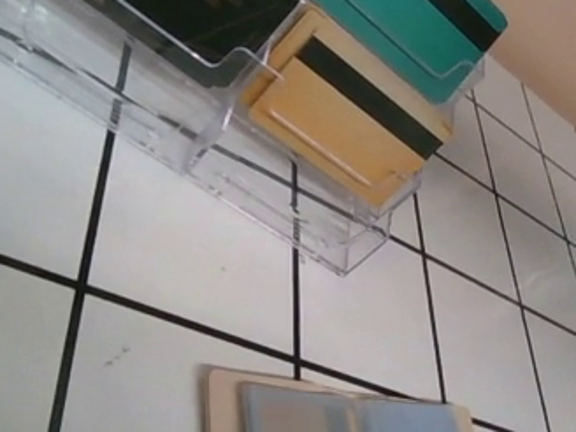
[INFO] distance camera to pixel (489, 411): 14.8 in.
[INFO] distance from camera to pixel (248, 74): 12.2 in.
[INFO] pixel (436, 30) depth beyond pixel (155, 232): 2.2 in.
